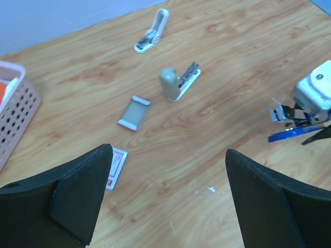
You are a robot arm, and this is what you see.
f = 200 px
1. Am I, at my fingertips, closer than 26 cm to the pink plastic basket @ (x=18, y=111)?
No
